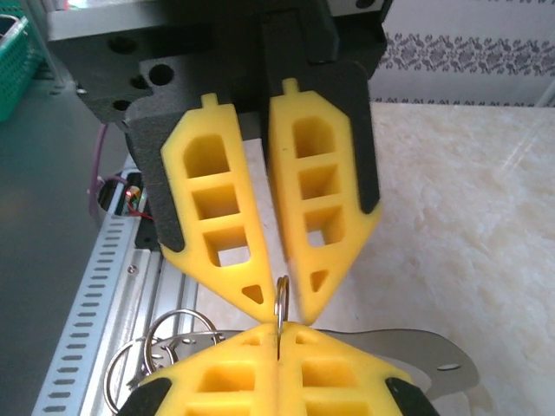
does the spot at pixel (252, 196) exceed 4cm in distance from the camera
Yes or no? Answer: Yes
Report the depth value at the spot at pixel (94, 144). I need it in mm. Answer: About 526mm
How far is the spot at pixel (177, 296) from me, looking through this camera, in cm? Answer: About 37.2cm
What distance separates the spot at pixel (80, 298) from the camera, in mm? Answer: About 363mm
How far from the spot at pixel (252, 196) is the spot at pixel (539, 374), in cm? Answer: About 41.0cm
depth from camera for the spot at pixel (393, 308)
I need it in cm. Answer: About 38.0cm
